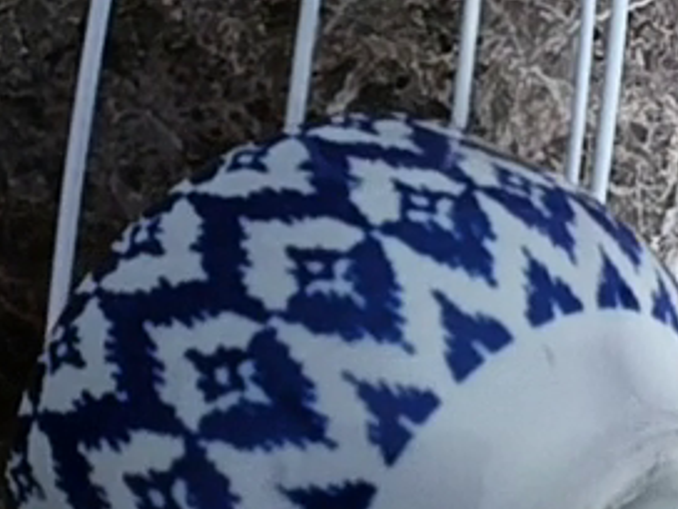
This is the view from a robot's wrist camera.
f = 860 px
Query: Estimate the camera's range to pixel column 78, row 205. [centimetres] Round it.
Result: 13
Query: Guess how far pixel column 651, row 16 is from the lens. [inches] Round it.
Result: 8
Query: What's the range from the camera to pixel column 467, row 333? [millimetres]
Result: 85
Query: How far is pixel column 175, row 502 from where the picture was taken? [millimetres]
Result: 80
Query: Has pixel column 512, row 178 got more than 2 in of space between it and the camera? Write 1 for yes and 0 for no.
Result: 1
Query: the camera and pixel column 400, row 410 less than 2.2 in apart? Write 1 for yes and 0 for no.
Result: 0
